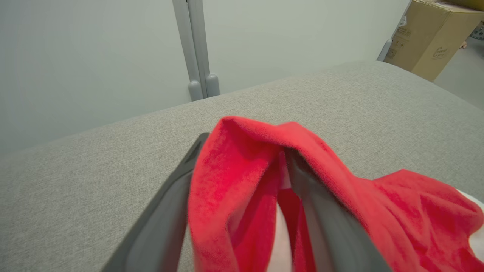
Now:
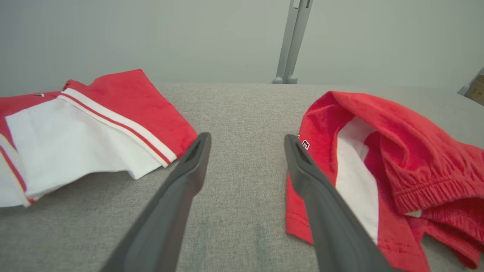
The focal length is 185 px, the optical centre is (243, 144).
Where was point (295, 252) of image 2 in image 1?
out of view
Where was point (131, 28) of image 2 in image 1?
out of view
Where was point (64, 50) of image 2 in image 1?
out of view
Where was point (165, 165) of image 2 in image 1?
out of view
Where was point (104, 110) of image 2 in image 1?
out of view
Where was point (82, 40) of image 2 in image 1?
out of view
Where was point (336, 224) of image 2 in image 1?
on the gripper
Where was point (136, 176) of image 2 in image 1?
out of view
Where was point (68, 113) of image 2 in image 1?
out of view
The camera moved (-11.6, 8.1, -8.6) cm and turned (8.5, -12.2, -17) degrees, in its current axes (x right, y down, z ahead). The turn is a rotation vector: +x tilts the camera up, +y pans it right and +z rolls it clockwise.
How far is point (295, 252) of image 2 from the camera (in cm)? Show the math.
Match in image 1: out of view, so can't triangulate
Estimated depth ≈ 14.1 cm
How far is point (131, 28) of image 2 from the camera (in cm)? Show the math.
Match in image 1: out of view, so can't triangulate
Estimated depth ≈ 43.9 cm
